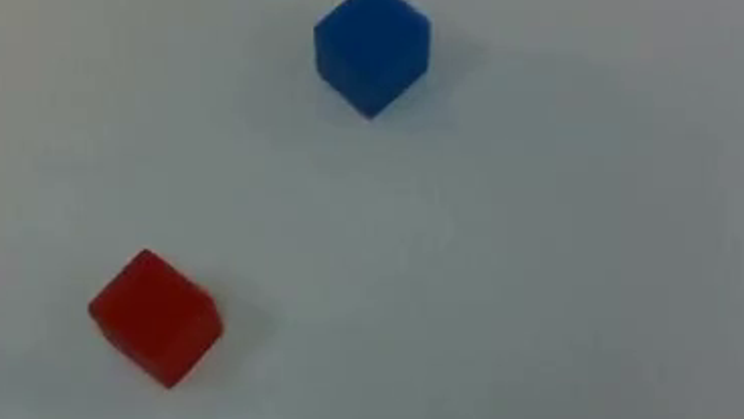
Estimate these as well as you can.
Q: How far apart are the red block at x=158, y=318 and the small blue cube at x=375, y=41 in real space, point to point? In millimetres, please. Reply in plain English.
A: I get 124 mm.
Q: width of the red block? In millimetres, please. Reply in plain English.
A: 37 mm or so.
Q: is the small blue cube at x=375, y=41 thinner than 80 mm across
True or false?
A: true
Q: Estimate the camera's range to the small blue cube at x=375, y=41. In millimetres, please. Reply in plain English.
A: Its depth is about 420 mm.
